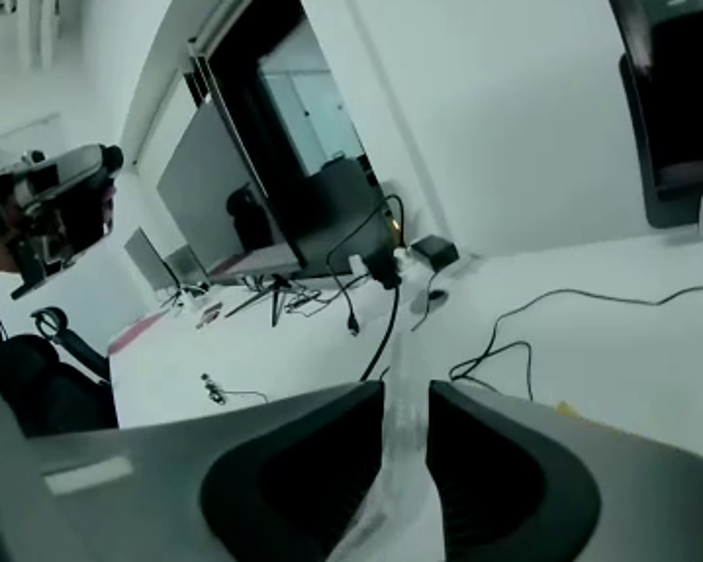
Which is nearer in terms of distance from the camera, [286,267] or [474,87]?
[474,87]

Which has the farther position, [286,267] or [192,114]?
[192,114]

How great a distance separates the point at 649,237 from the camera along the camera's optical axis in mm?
290

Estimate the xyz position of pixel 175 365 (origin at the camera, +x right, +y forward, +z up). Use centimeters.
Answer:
(-49.3, 79.5, -23.7)

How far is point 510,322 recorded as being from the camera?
0.332m

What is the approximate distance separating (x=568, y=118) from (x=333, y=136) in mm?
729

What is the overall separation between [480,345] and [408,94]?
1.517 ft

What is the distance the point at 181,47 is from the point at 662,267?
1631 millimetres

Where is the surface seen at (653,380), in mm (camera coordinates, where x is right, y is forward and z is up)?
(248, 169, -96)

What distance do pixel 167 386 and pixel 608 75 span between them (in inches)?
42.80

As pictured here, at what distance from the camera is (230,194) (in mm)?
601

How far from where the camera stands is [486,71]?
0.385 metres

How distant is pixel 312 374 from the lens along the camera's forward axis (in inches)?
18.07

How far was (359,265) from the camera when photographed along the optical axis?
66.9 cm

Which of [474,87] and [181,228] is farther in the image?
[181,228]

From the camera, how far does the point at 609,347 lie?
22.2 cm

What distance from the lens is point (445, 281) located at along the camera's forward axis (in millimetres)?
495

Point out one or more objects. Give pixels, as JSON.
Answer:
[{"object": "pale strip", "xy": [398, 412]}]
